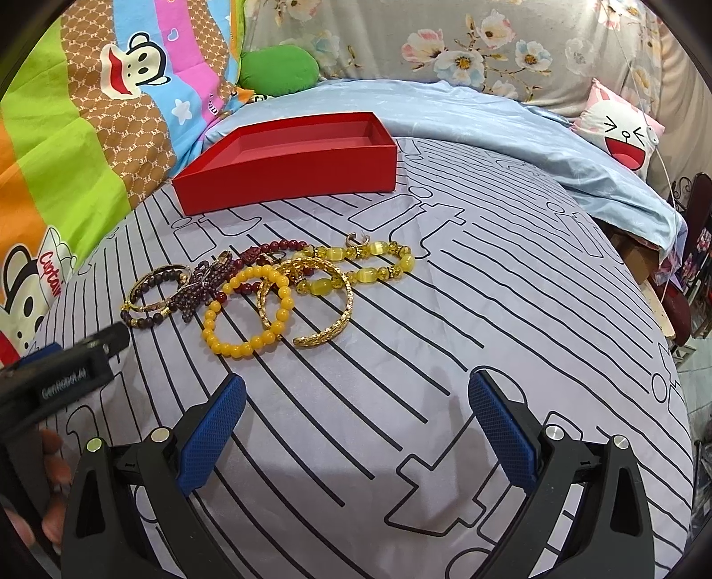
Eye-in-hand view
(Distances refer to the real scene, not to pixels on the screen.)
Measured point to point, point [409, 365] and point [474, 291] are 73 mm apart.
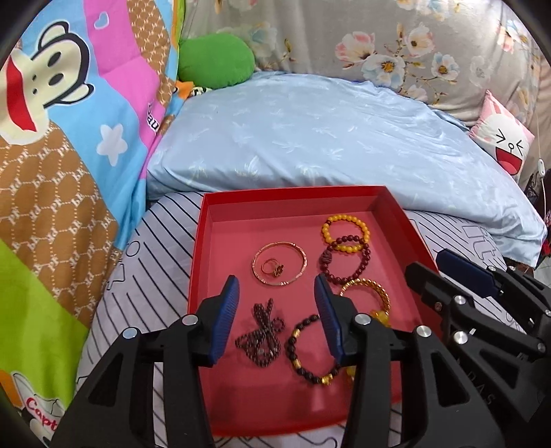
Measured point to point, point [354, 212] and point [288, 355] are 209 mm apart.
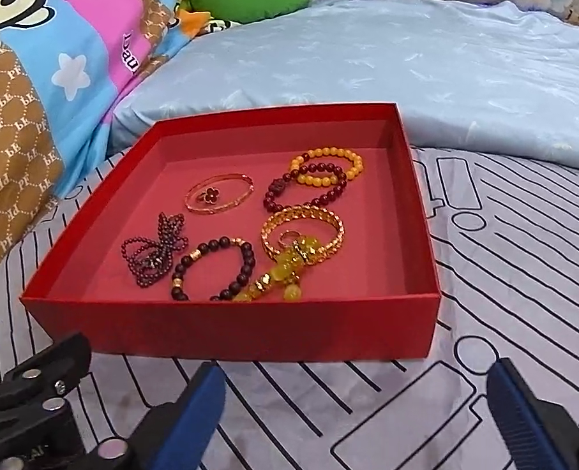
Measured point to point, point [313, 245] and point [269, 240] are 39 mm apart.
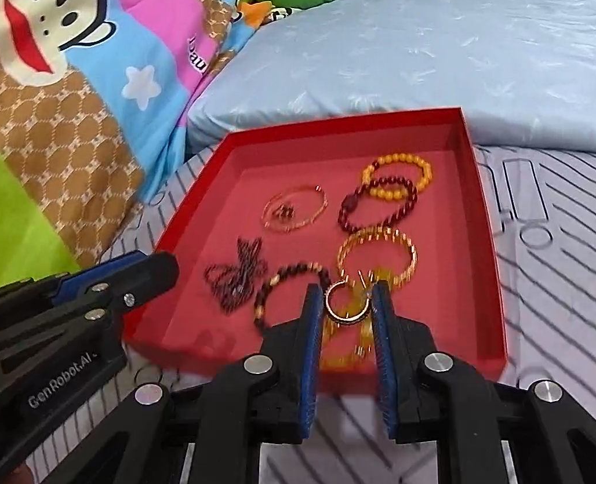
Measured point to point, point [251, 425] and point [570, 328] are 206 mm apart.
